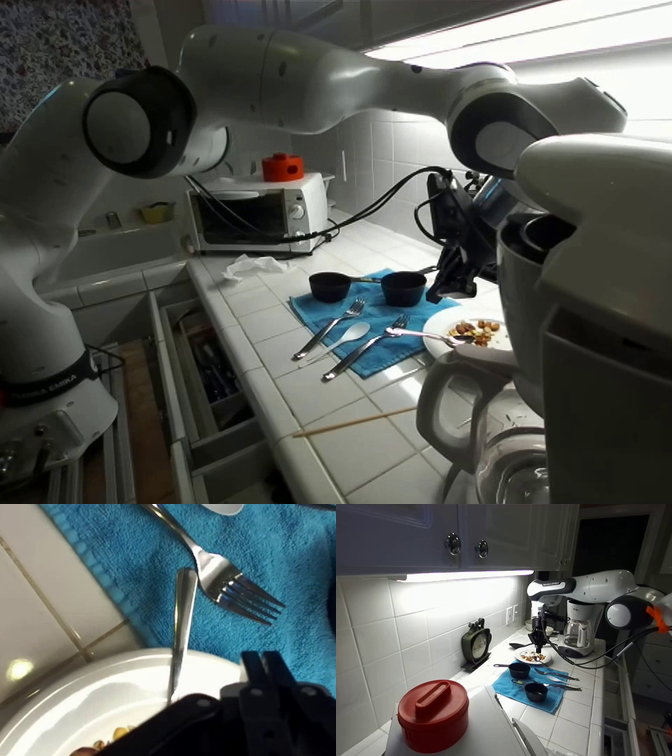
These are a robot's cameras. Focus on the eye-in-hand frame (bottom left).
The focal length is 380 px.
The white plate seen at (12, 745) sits 19.6 centimeters from the camera.
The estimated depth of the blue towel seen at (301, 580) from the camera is 27.3 centimeters.
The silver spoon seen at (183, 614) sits 23.4 centimeters from the camera.
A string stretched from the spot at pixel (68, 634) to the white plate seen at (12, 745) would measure 6.8 centimeters.
